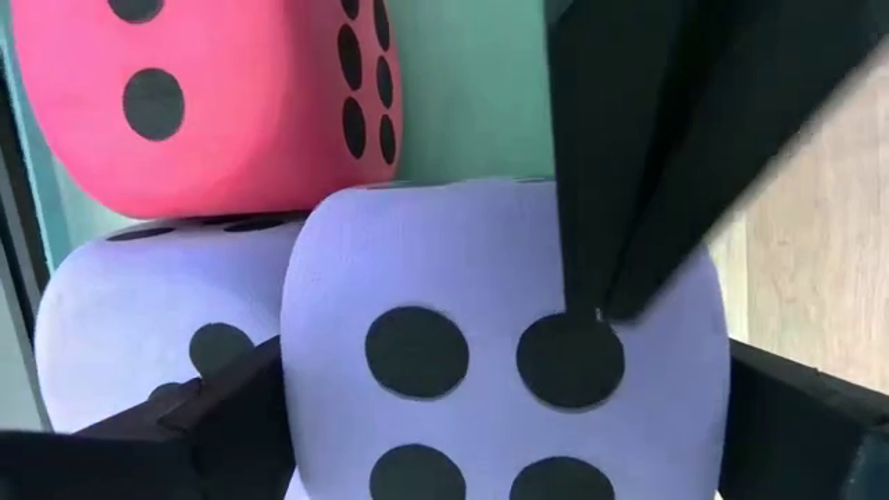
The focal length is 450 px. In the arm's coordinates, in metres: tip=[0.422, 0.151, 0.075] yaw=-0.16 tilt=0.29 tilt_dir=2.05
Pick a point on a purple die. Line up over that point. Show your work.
Purple die: pixel (499, 347)
Spot straight below the gripper: (489, 333)
Gap right in the image ≈ 0.004 m
Gap up in the image ≈ 0.007 m (as if seen from straight overhead; perspective puts the point's pixel below the landing spot)
Image right, in the arm's axes = (cos(yaw), sin(yaw)) = (cos(-0.16), sin(-0.16)) = (0.987, -0.159)
Image up, in the arm's axes = (-sin(yaw), cos(yaw)) = (0.159, 0.987)
Move = gap right × image right + gap up × image up = 0.004 × (0.987, -0.159) + 0.007 × (0.159, 0.987) = (0.005, 0.006) m
Target = tip + move = (0.422, 0.151) + (0.005, 0.006) = (0.427, 0.157) m
Distance to move = √(0.005² + 0.006²) = 0.008 m
Lined up before the move (within 0.02 m)? 0.008 < 0.02, so yes
